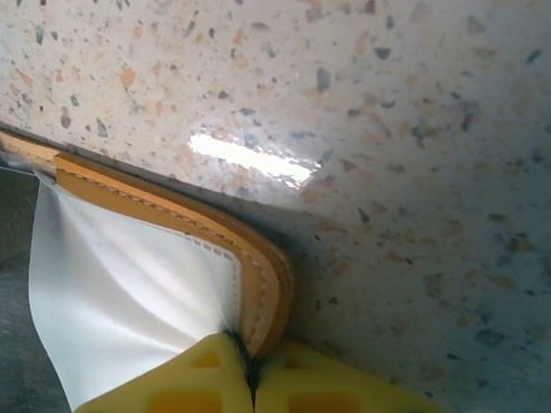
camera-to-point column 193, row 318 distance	9cm.
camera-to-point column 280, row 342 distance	9cm.
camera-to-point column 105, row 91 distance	8cm.
